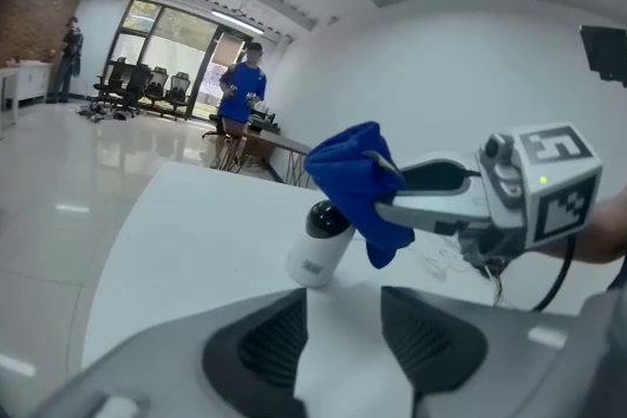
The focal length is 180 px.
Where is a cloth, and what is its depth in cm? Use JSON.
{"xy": [360, 180], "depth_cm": 13.0}
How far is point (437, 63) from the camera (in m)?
1.02
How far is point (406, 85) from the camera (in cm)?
120.1
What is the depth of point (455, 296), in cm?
34.6
